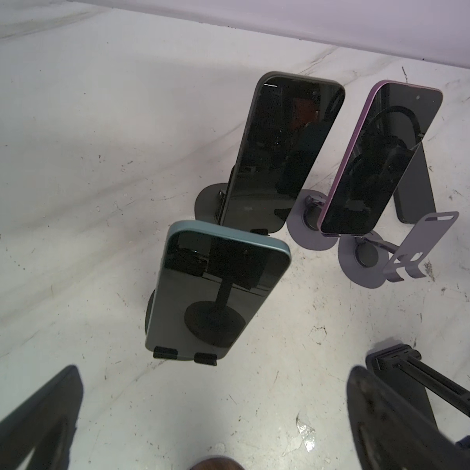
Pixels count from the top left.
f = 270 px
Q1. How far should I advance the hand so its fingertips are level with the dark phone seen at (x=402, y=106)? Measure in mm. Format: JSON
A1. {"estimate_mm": 191}

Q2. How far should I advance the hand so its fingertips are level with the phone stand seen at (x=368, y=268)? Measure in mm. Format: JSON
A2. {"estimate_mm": 246}

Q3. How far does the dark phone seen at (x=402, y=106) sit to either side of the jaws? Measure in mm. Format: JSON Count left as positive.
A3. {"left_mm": -167}

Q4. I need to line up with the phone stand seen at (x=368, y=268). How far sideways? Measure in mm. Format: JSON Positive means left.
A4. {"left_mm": -217}

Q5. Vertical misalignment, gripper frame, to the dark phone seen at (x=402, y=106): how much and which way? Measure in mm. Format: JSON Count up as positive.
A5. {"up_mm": 75}

